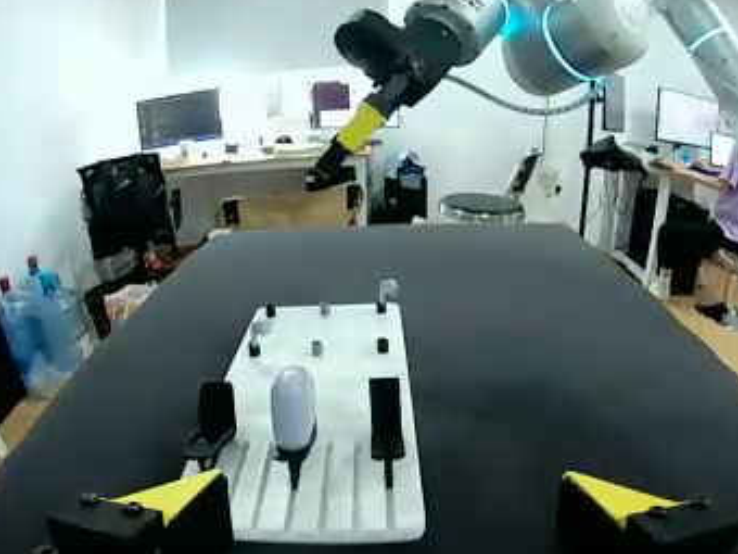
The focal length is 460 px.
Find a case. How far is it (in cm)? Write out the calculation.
Location: (296, 411)
Edge pixels: (293, 366), (293, 459)
Apparent size = 459 - 366 = 93 px
Physical size ≈ 5.8 cm
Depth = focal length × physical size / apparent size = 460 × 5.8 / 93 = 28.7 cm
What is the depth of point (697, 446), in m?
0.284
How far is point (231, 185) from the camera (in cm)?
273.6
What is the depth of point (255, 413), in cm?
33.5
